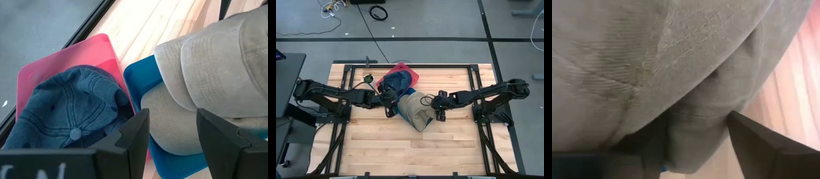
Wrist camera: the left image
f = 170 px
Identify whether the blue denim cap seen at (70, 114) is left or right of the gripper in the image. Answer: left
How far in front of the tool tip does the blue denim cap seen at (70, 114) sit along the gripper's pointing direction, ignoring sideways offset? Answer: 135 millimeters
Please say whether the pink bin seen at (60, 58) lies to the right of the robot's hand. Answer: no
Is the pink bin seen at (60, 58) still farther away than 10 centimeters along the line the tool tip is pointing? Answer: yes
